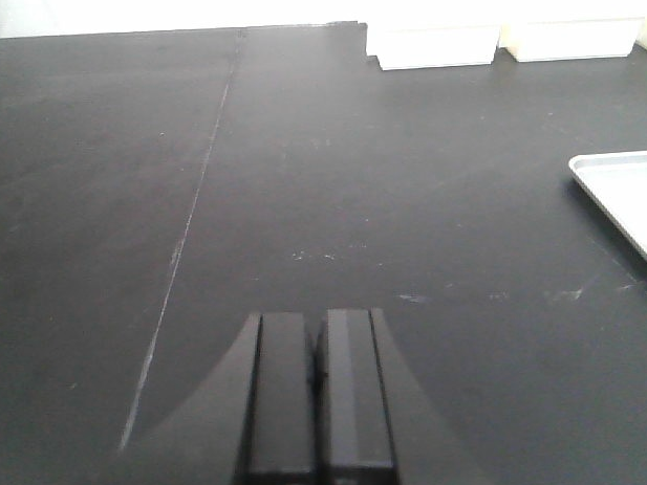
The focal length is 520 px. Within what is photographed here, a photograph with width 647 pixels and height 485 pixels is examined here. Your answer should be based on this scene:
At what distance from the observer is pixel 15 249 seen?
0.360m

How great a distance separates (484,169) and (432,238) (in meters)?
0.102

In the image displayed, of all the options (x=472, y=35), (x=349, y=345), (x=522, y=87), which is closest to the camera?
(x=349, y=345)

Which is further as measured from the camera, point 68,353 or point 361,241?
point 361,241

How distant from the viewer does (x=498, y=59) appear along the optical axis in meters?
0.595

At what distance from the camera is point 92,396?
0.871 feet

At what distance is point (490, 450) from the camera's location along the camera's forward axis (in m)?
0.238

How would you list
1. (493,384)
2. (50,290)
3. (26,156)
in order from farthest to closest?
(26,156) > (50,290) > (493,384)

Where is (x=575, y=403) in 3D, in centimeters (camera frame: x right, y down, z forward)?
(12.0, 7.7, 25.5)

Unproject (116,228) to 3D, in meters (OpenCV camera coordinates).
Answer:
(-0.150, -0.010, 0.373)

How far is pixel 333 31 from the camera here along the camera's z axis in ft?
2.314

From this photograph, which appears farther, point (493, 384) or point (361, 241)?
point (361, 241)

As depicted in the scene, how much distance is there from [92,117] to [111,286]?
0.882ft

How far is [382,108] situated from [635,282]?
283 millimetres

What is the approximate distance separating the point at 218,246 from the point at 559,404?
0.221 metres

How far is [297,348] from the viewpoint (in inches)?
3.91

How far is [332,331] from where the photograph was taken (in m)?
0.103

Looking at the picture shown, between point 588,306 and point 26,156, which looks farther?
point 26,156

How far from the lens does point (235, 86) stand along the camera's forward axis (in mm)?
572

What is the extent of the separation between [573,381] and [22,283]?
1.074 ft

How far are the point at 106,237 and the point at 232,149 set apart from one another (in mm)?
142

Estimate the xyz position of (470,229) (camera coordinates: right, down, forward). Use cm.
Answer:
(10.1, -0.9, 35.7)

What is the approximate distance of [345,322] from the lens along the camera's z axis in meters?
0.106
